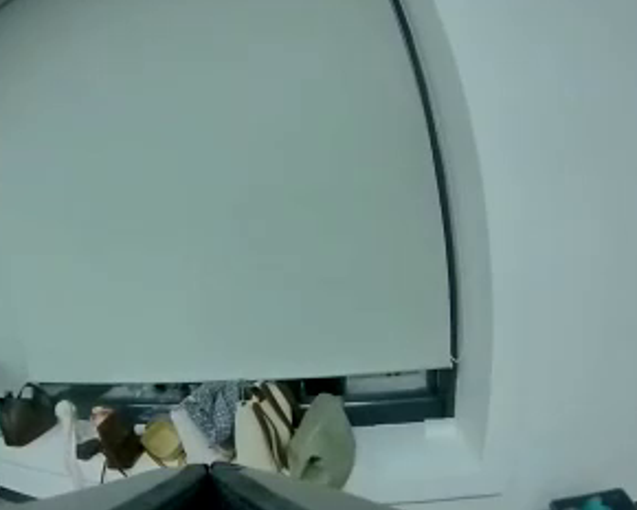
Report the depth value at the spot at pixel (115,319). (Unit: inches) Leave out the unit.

41.3

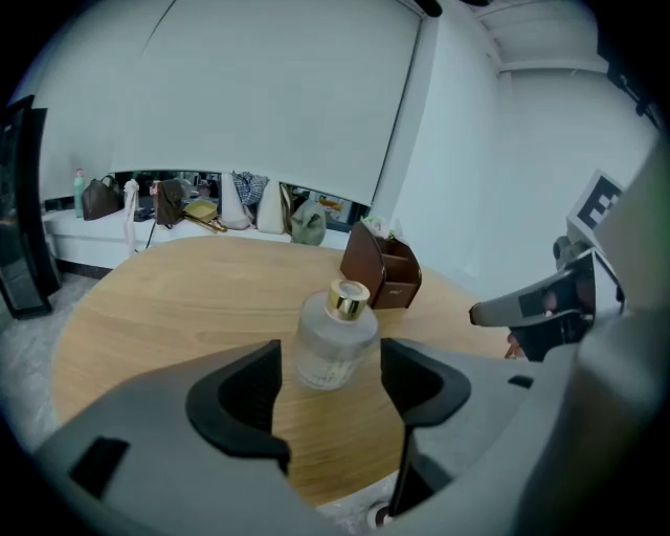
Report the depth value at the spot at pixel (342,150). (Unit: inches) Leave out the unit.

32.1

